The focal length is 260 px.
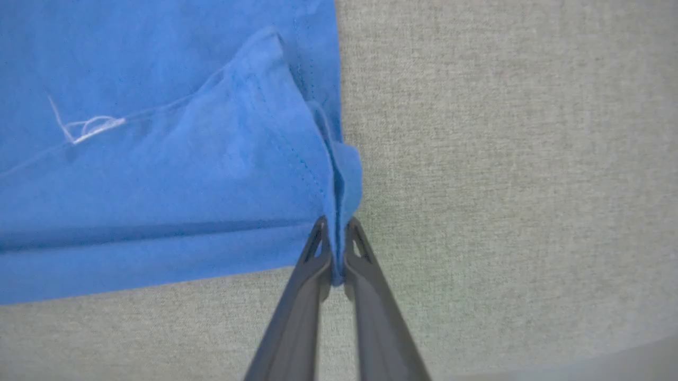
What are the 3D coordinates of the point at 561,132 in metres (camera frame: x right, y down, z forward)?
(0.103, -0.026, 0.116)

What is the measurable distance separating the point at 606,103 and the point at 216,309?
0.692ft

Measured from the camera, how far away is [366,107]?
11.4 cm

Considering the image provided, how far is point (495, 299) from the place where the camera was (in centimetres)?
12.5

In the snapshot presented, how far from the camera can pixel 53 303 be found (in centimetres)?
12.7

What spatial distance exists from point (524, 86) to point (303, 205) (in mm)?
112

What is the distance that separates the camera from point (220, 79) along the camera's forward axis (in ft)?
0.357

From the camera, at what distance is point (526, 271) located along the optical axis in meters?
0.123

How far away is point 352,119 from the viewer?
114 mm

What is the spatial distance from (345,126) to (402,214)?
48 mm

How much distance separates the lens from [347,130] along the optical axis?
0.115 meters

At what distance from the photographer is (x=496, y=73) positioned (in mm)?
113

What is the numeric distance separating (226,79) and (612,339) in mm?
230

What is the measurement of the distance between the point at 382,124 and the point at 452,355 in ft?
0.392

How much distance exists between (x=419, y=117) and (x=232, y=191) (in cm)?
8.8

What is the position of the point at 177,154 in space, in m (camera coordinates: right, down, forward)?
(-0.068, -0.015, 0.111)

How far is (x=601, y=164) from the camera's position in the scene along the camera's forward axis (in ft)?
0.385

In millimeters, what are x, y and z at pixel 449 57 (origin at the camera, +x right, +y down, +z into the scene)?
(49, -58, 113)
